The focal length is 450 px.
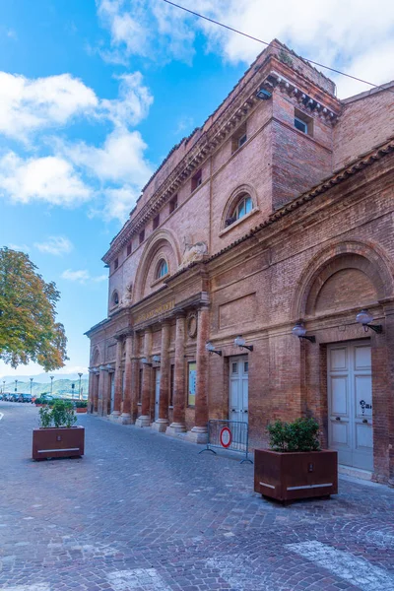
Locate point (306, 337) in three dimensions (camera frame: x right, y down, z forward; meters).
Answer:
(2.75, 1.05, 11.16)

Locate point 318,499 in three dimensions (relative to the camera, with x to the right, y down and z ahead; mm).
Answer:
(1999, 3359, 7324)

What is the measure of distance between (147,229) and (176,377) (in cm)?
1030

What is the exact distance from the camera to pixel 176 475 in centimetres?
945

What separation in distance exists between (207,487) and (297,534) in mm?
3021

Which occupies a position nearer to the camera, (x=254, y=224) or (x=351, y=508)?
(x=351, y=508)

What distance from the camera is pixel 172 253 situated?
2159cm

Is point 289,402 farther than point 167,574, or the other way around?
point 289,402

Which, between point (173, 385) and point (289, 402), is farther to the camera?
point (173, 385)

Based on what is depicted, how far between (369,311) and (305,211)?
10.7 feet

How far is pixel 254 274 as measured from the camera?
13898 mm

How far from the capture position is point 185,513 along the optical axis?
6.48 metres

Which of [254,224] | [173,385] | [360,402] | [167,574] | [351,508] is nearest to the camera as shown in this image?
[167,574]

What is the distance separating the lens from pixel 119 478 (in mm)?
8953

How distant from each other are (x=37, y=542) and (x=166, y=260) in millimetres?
17562

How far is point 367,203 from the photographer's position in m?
9.76

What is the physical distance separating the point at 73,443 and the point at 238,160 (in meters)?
10.8

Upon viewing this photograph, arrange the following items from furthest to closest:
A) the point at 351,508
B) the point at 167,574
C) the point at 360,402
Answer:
the point at 360,402 > the point at 351,508 > the point at 167,574

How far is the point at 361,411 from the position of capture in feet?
32.4

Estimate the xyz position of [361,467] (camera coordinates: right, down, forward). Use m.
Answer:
(3.58, 3.73, 9.68)

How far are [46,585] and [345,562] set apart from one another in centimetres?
299

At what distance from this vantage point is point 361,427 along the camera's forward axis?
9805mm

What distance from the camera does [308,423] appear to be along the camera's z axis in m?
7.52
